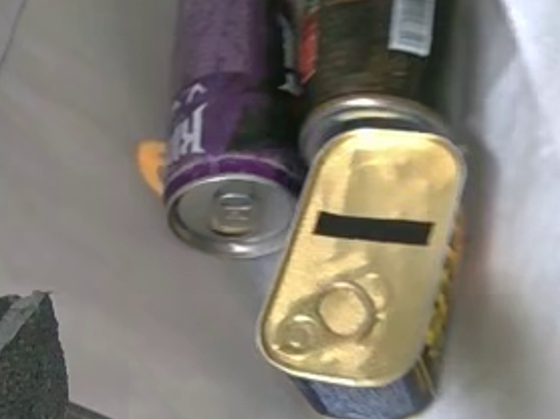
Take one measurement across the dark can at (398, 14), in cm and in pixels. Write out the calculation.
True size ≈ 6.2 cm
Edges: (304, 5), (450, 20)
Apparent size = √((450 − 304)² + (20 − 5)²) = 147 px
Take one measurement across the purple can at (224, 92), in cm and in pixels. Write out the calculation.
True size ≈ 5.0 cm
Edges: (176, 92), (299, 92)
Apparent size = 299 − 176 = 123 px
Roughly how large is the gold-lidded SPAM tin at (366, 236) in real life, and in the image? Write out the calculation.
True size ≈ 10.5 cm
Edges: (337, 415), (385, 129)
Apparent size = √((385 − 337)² + (415 − 129)²) = 290 px
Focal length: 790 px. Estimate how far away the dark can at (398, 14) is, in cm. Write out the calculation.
Depth = focal length × true size ÷ apparent size = 790 × 6.2 ÷ 147 = 33.3 cm
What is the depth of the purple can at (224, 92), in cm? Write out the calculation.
Depth = focal length × true size ÷ apparent size = 790 × 5.0 ÷ 123 = 32.1 cm
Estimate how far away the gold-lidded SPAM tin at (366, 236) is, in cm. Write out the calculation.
Depth = focal length × true size ÷ apparent size = 790 × 10.5 ÷ 290 = 28.6 cm
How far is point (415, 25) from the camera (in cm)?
30.6
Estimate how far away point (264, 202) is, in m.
0.307
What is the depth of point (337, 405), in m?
0.274
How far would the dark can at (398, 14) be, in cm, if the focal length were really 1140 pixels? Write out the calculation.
Depth = focal length × true size ÷ apparent size = 1140 × 6.2 ÷ 147 = 48.1 cm
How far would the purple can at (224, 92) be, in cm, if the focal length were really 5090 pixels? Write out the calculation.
Depth = focal length × true size ÷ apparent size = 5090 × 5.0 ÷ 123 = 206.9 cm
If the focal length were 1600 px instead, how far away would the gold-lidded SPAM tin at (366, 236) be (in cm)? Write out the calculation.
Depth = focal length × true size ÷ apparent size = 1600 × 10.5 ÷ 290 = 57.9 cm
